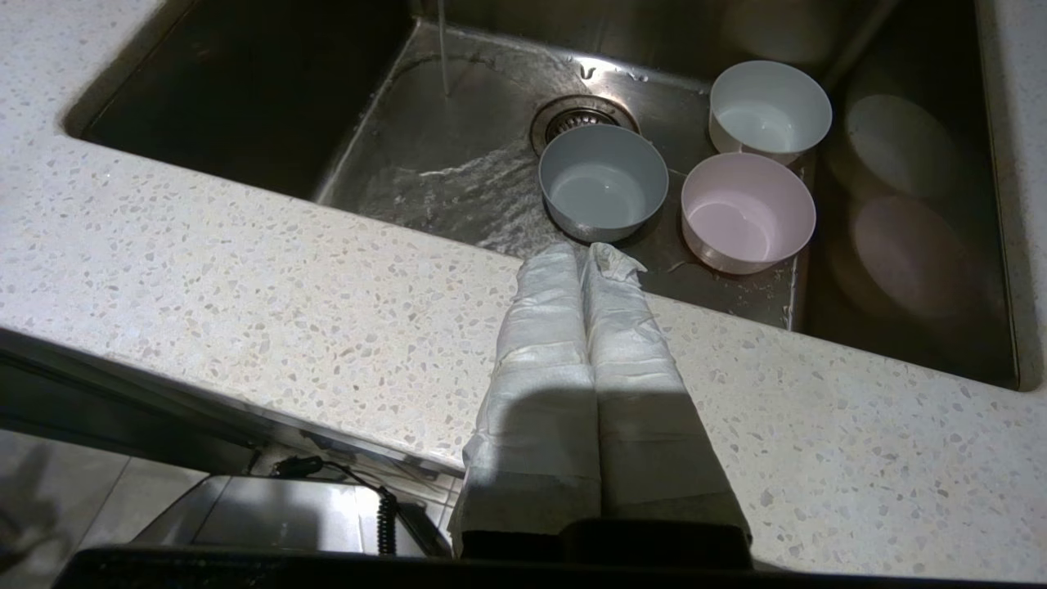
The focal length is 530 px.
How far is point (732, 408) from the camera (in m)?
0.222
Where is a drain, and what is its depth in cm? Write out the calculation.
Position in the image: (572, 111)
Edge pixels: (530, 130), (624, 108)
Span in the image = sqrt((624 - 530)^2 + (130 - 108)^2) = 97 px
Physical span ≈ 11.0 cm
Depth = focal length * physical span / span in the image = 530 * 11.0 / 97 = 60.1 cm
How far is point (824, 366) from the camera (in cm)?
23.3
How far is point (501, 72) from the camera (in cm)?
60.5
